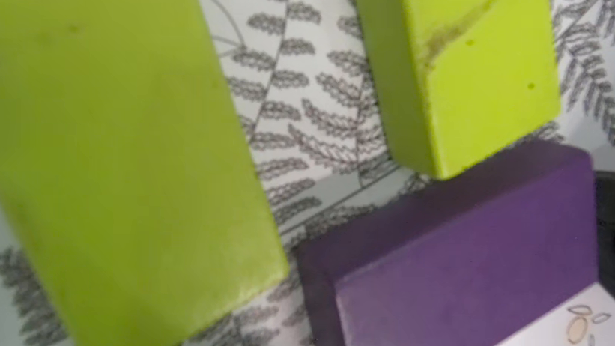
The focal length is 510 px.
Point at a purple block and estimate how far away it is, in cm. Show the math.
Location: (448, 276)
Opposite edges: (419, 189), (495, 345)
Span in the image = √((495 − 419)² + (345 − 189)²) = 174 px
Real span ≈ 3.1 cm
Distance from the camera = focal length × real span / span in the image = 510 × 3.1 / 174 = 9.1 cm
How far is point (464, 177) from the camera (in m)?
0.10
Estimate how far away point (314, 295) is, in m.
0.09
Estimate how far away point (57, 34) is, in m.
0.06
